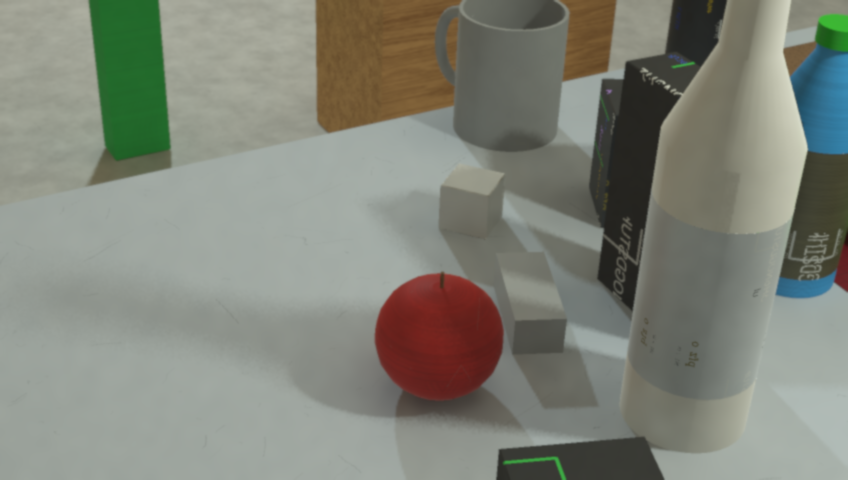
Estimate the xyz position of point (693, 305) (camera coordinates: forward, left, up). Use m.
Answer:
(0.674, -0.145, -0.035)

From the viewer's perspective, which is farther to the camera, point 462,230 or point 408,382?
point 462,230

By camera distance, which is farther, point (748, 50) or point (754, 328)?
point (754, 328)

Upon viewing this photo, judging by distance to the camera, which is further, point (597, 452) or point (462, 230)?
point (462, 230)

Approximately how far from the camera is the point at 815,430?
0.747 m

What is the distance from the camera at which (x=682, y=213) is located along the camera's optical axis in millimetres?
653

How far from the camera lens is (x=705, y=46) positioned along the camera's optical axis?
110.0 cm

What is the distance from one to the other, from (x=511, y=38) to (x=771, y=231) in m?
0.381

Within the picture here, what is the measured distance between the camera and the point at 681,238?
660mm

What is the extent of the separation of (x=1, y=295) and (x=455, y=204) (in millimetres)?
321

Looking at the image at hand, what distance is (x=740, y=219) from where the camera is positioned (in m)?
0.642

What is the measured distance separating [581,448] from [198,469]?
0.213m

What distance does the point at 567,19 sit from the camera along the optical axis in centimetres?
100.5

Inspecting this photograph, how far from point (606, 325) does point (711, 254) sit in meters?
0.185

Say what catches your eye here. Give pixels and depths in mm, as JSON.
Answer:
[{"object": "cube", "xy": [471, 201], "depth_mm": 905}, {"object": "block", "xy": [529, 303], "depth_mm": 802}]

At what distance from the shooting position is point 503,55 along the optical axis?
0.991 m

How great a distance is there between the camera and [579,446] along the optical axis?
0.681m

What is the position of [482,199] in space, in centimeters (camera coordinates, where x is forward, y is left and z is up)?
(90.0, -4.2, 2.9)
